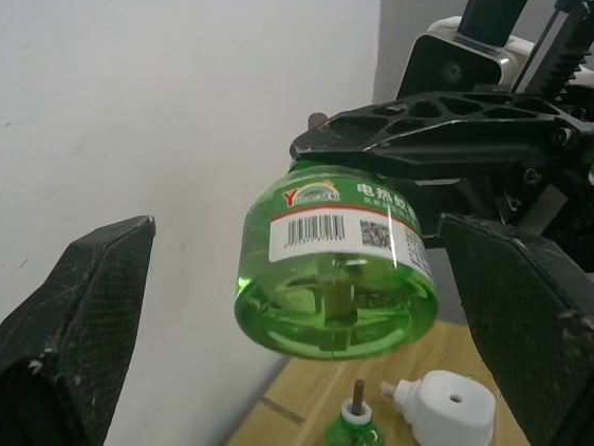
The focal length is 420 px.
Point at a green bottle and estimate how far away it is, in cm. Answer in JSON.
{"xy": [335, 286], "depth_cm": 8.5}
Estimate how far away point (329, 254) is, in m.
0.081
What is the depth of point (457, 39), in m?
0.149
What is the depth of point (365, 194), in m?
0.094
